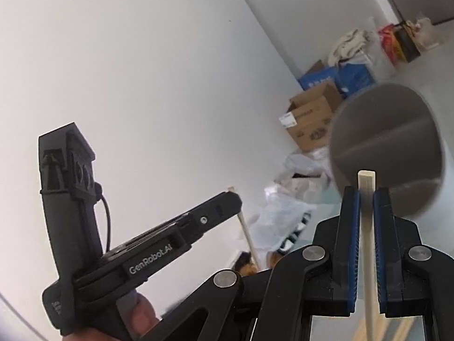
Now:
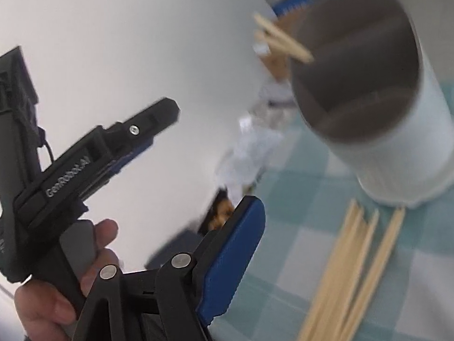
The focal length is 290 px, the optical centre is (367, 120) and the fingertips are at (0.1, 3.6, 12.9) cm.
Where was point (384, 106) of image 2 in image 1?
[412, 191]
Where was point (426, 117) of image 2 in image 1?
[448, 202]
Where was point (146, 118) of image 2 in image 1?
[214, 209]
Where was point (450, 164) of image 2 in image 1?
out of view
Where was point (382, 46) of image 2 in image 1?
[410, 139]
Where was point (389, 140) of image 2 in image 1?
[416, 222]
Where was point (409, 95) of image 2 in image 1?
[434, 184]
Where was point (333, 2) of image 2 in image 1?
[366, 97]
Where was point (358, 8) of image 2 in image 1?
[389, 101]
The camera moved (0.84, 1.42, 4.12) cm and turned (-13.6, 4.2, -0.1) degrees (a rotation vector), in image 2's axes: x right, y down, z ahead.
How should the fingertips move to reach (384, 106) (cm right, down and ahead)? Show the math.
Match in image 1: (412, 191)
Lens distortion: too large to triangulate
Depth ~ 21.3 cm
Right of the camera = (x - centre x) * depth / focal length = (384 - 367) * 21.3 / 290 = 1.2 cm
Down from the camera = (y - centre y) * depth / focal length = (106 - 120) * 21.3 / 290 = -1.0 cm
Offset = (right, down, depth) - fingertips = (1.2, -1.0, 21.3) - (0.1, 3.6, 12.9) = (1.1, -4.6, 8.4) cm
Between the fingers? no
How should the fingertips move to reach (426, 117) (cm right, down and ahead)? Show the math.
Match in image 1: (448, 202)
Lens distortion: too large to triangulate
Depth ~ 20.7 cm
Right of the camera = (x - centre x) * depth / focal length = (426 - 367) * 20.7 / 290 = 4.2 cm
Down from the camera = (y - centre y) * depth / focal length = (117 - 120) * 20.7 / 290 = -0.2 cm
Offset = (right, down, depth) - fingertips = (4.2, -0.2, 20.7) - (0.1, 3.6, 12.9) = (4.1, -3.8, 7.8) cm
Between the fingers? no
